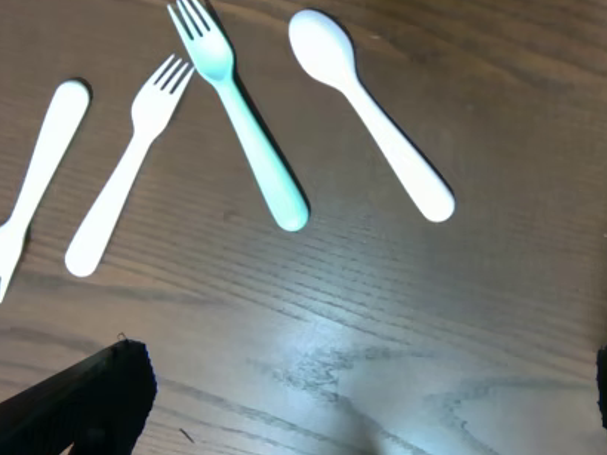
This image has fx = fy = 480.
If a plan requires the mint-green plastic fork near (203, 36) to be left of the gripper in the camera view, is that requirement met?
yes
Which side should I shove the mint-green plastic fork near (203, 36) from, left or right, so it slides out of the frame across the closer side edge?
right
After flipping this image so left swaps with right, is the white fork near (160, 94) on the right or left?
right
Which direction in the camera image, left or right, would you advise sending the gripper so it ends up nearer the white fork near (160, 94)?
left
